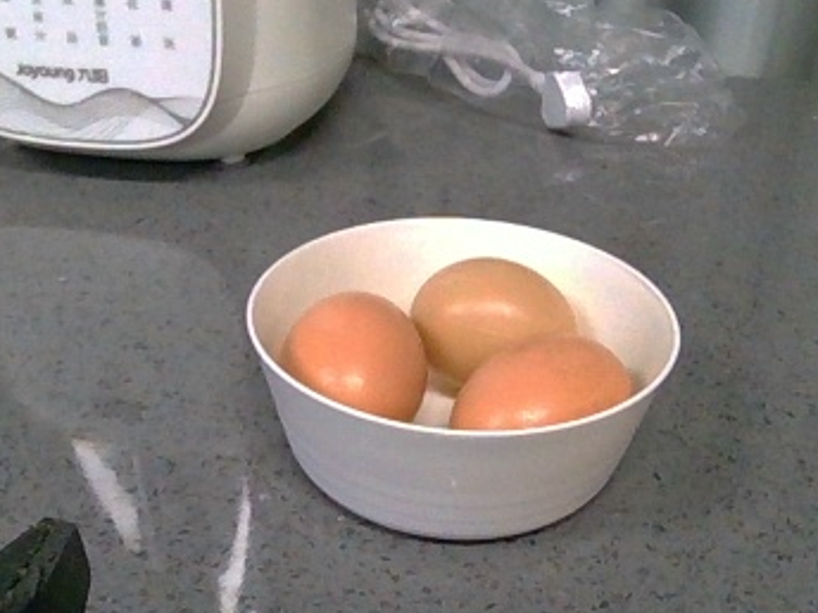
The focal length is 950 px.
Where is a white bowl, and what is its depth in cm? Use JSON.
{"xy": [419, 478], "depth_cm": 22.8}
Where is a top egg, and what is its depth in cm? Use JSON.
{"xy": [479, 307], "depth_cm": 27.9}
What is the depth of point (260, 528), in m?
0.26
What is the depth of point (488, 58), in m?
0.57
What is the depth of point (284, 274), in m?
0.28
